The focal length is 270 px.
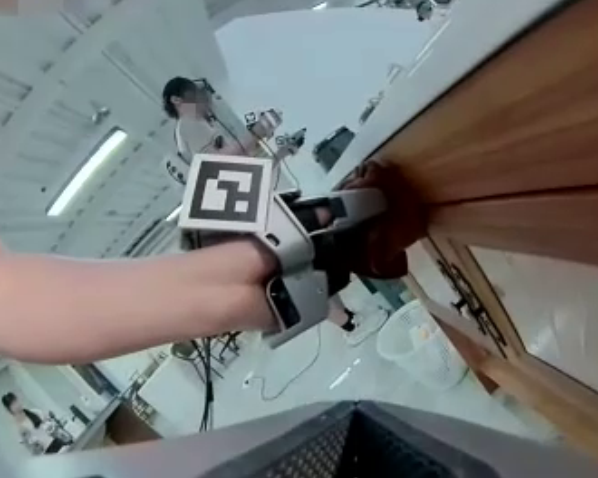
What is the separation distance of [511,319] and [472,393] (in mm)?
638

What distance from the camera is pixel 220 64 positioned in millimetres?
3200

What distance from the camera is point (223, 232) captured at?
20.3 centimetres

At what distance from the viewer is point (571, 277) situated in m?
0.114

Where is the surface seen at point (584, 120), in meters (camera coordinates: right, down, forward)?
(0.098, -0.048, 0.062)

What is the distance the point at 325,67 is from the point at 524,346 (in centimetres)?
421.7

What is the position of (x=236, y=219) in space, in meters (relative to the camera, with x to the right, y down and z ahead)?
(-0.045, -0.014, 0.201)

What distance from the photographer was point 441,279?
35.6cm

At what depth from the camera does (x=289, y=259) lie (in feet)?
0.669

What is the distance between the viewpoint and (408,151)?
19.8 cm

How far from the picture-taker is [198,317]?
0.183 meters

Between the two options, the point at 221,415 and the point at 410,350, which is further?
the point at 221,415

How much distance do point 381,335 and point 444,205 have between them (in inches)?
31.08

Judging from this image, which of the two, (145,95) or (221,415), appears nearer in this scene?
(221,415)

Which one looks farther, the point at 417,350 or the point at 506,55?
the point at 417,350

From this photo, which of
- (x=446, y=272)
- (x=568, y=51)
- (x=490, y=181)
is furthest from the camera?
(x=446, y=272)

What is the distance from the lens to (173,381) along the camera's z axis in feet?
10.296

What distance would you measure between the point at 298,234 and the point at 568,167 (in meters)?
0.172

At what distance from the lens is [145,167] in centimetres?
420.1

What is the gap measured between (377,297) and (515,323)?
5.112 ft

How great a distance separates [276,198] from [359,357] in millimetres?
1341

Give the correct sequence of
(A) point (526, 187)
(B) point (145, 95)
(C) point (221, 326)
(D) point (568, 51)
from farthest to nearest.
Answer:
(B) point (145, 95)
(C) point (221, 326)
(A) point (526, 187)
(D) point (568, 51)

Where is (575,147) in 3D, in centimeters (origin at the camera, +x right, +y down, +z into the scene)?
(10.4, -4.1, 7.1)
